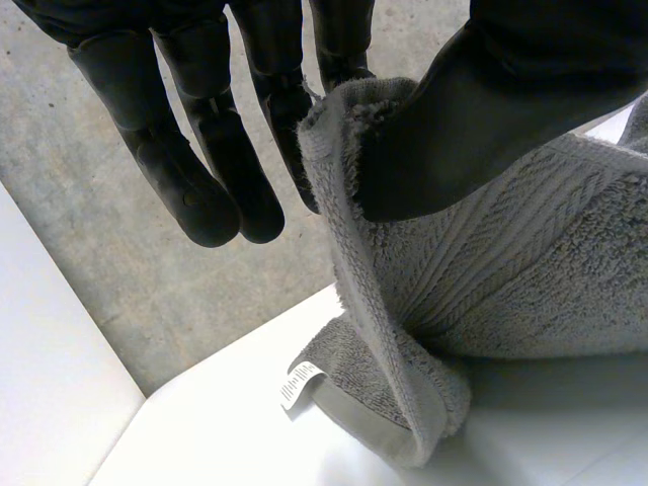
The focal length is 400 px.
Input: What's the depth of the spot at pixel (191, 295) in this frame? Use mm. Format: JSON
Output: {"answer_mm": 656}
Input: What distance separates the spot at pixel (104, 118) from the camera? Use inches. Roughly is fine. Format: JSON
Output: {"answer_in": 24}
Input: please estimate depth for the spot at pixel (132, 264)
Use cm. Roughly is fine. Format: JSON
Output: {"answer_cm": 64}
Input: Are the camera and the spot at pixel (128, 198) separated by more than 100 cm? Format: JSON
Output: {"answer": false}
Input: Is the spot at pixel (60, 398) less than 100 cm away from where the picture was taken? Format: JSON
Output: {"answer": true}
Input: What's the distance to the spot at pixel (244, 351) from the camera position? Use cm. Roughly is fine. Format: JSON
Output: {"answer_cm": 60}
